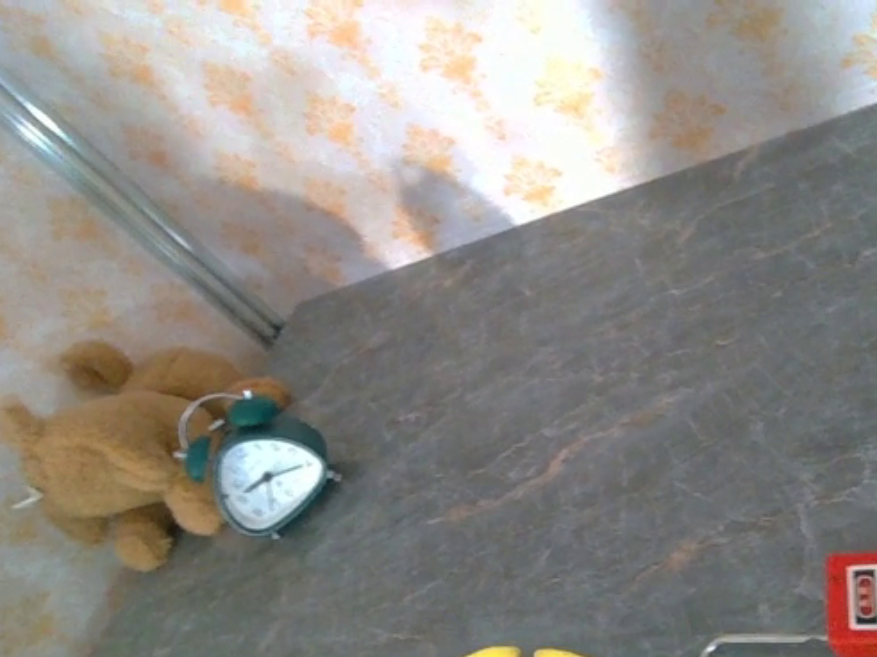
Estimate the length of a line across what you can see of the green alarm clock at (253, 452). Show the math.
Actual size ≈ 7.8 cm
Edges: (214, 489), (293, 416)
Size in pixels = √((293 - 214)² + (489 - 416)²) = 108 px
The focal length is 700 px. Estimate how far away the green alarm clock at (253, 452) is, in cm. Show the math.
Depth = focal length × actual size / size in pixels = 700 × 7.8 / 108 = 50.6 cm
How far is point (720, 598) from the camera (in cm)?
32.5
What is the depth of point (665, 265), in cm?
49.7
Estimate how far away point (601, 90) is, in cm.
52.7
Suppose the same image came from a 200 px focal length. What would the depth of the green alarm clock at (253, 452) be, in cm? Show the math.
Depth = focal length × actual size / size in pixels = 200 × 7.8 / 108 = 14.4 cm
